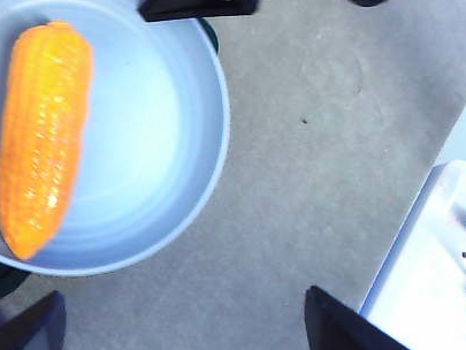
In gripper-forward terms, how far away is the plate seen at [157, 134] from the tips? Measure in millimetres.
Around 256 millimetres forward.
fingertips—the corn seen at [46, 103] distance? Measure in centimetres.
Around 21.1 centimetres, I'd say.
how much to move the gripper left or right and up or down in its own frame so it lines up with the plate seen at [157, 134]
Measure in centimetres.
Shift 2.3 centimetres to the left and 3.0 centimetres down.
